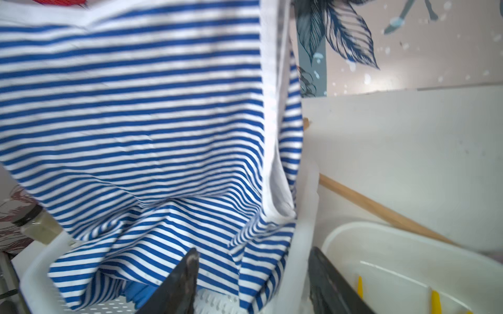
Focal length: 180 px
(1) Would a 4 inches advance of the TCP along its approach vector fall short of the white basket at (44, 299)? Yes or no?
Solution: No.
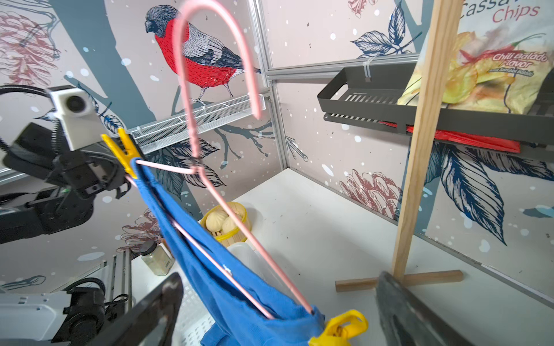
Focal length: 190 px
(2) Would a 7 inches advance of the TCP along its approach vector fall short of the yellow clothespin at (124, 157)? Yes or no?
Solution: No.
